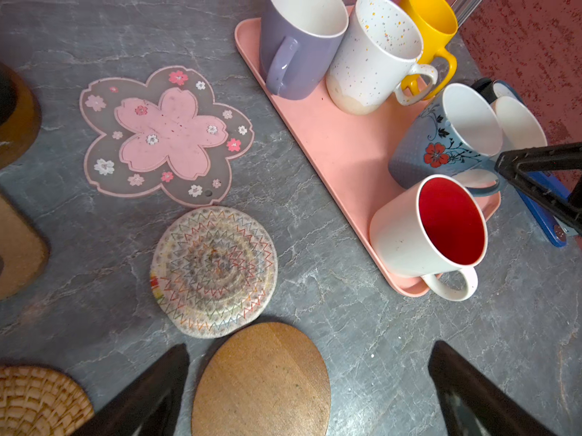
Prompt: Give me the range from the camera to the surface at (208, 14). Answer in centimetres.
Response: 32.0

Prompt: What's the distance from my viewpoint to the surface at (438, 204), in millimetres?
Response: 255

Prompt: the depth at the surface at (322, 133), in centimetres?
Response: 30.8

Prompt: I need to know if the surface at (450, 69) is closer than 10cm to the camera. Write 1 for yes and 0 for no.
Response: 0

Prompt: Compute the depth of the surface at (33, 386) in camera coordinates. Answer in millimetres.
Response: 172

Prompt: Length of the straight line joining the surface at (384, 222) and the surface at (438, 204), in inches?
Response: 2.5

